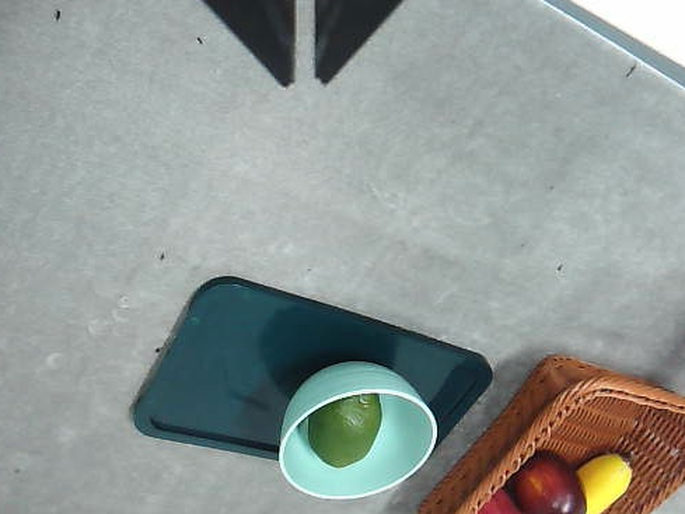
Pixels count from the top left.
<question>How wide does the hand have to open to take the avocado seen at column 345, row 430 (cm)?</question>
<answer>5.2 cm</answer>
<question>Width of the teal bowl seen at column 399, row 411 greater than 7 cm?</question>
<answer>yes</answer>
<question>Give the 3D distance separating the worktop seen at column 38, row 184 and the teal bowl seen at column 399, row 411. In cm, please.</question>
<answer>30.7 cm</answer>
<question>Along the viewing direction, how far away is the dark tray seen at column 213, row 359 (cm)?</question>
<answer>47.7 cm</answer>
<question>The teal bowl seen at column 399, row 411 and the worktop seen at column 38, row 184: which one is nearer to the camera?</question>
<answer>the worktop</answer>
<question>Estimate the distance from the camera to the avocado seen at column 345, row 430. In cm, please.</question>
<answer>45.4 cm</answer>
